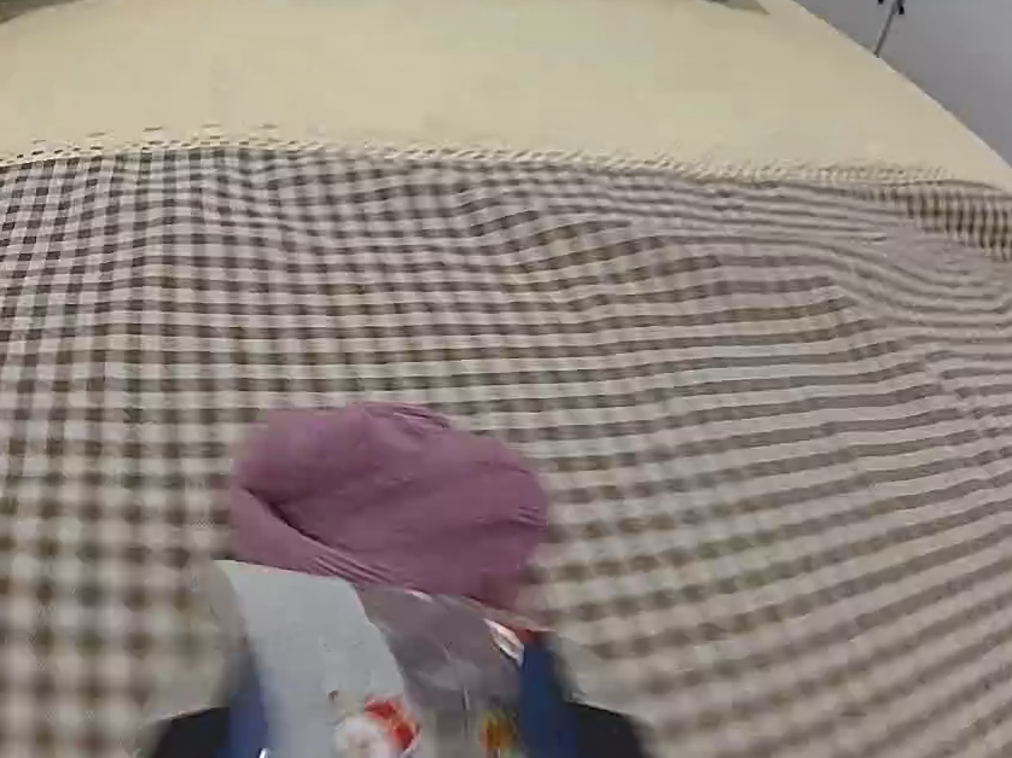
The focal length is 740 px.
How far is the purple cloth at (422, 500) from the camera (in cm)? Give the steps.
True span ≈ 8.2 cm
Opposite edges: (234, 468), (545, 522)
Apparent span = sqrt((545 - 234)^2 + (522 - 468)^2) = 316 px
Distance from the camera = focal length * true span / apparent span = 740 * 8.2 / 316 = 19.2 cm
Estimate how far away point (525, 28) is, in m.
0.58
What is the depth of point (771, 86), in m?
0.61
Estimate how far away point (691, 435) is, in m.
0.27
